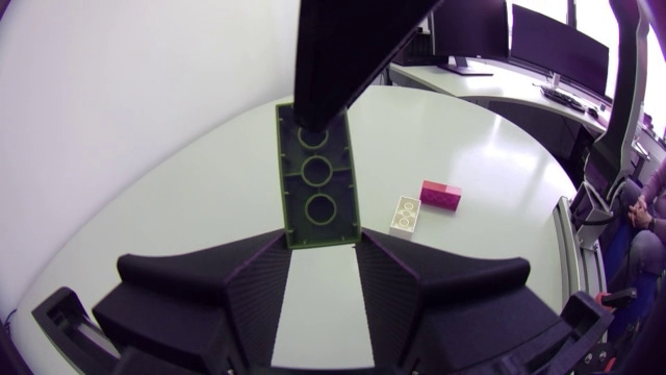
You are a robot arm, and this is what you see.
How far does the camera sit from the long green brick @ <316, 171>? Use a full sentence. The estimated depth of the long green brick @ <316, 171> from the camera is 10.0 centimetres.
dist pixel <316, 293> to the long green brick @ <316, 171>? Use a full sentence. The distance of pixel <316, 293> from the long green brick @ <316, 171> is about 20.3 centimetres.
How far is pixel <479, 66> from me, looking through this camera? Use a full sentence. The distance from the camera to pixel <479, 66> is 120.2 centimetres.
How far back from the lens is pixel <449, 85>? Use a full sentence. The estimated depth of pixel <449, 85> from the camera is 86.1 centimetres.
